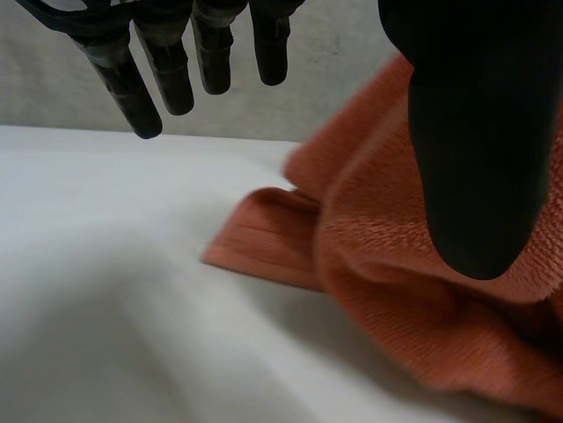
Which is further into the scene, the point at 331,378 or the point at 327,332?

The point at 327,332.

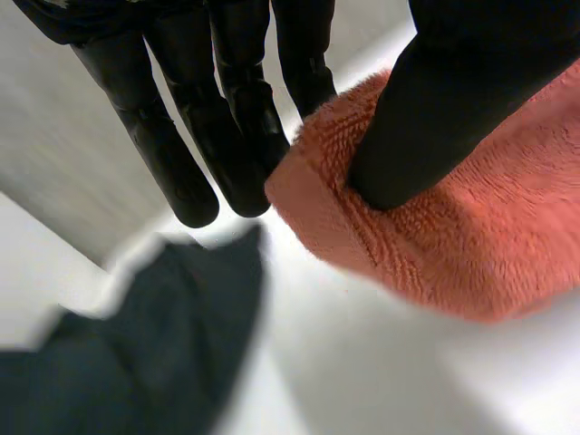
Which is further into the scene, the point at 552,410 or the point at 303,283?

The point at 303,283.

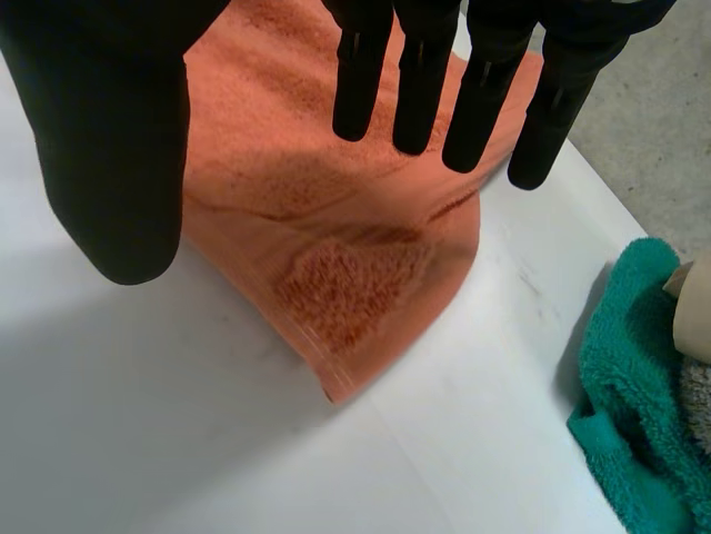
Which is further into the scene, the point at 599,495 or the point at 409,423?

The point at 599,495.

